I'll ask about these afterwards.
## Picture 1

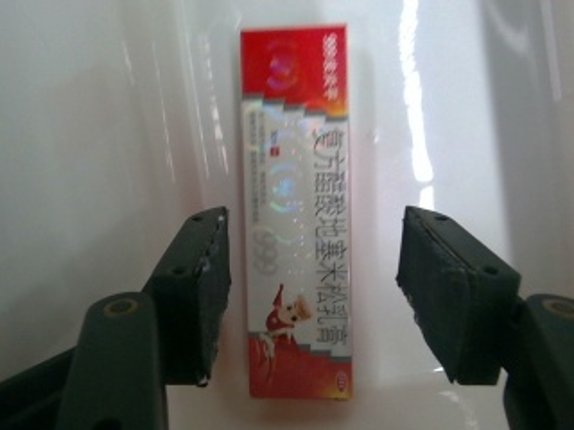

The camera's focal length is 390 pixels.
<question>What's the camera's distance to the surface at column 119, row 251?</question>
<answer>roughly 0.179 meters</answer>
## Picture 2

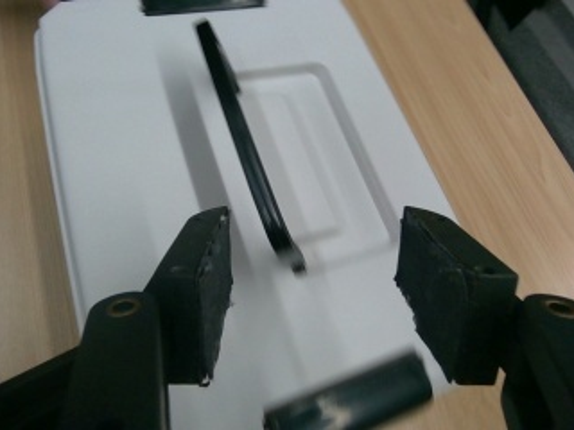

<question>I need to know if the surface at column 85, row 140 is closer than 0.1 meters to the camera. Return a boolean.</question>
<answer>false</answer>
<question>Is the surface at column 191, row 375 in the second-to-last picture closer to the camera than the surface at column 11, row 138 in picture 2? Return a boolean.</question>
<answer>true</answer>
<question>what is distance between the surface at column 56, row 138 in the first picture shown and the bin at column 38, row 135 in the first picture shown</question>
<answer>roughly 0.009 meters</answer>
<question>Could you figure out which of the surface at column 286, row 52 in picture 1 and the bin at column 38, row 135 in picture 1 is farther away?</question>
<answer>the bin at column 38, row 135 in picture 1</answer>
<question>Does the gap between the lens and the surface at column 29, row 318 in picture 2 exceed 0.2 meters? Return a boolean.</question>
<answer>true</answer>
